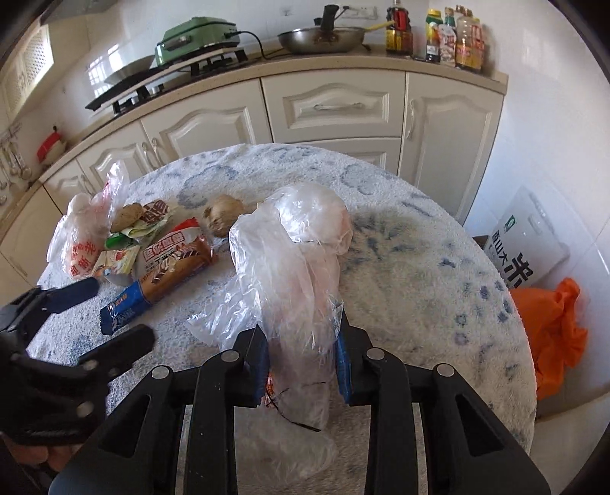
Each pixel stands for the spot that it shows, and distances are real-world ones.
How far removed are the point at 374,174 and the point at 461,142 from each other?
70.3 centimetres

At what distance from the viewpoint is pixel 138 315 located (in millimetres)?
139

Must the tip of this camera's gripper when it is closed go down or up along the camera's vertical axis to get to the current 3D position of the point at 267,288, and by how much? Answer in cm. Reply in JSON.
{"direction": "up", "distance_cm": 2.0}

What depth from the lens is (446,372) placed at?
60mm

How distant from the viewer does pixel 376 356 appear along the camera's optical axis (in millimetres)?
74

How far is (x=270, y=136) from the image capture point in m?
0.628

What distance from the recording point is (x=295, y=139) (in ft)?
2.101

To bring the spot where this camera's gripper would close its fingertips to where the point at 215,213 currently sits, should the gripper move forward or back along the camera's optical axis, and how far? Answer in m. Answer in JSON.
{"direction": "forward", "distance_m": 0.044}

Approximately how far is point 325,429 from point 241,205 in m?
0.163

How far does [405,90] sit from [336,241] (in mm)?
648

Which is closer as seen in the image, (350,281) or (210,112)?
(350,281)

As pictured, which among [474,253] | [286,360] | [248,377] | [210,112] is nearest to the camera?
[248,377]

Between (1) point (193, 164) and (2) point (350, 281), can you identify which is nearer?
(2) point (350, 281)

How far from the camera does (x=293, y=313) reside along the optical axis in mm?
97

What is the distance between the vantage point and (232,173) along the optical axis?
0.796 feet

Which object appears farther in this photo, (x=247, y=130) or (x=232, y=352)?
(x=247, y=130)

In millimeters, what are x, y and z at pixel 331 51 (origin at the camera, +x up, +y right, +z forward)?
(645, 104, 557)

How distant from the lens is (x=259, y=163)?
9.76 inches

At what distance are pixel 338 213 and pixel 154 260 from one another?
5.51 inches

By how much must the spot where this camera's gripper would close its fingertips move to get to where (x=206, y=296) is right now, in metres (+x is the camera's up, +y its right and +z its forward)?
(0.005, -0.062, 0.016)

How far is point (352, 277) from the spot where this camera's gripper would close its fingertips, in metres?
0.039

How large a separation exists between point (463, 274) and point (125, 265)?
247 millimetres

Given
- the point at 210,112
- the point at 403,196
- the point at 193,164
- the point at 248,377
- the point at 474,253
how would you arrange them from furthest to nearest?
the point at 210,112, the point at 193,164, the point at 403,196, the point at 474,253, the point at 248,377

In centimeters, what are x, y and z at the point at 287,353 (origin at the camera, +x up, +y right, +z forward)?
(-4.4, -0.5, 9.3)

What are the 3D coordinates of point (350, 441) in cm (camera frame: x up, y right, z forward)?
(-9.0, 2.4, 8.1)

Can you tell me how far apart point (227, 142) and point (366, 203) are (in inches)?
23.43

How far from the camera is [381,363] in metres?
0.070
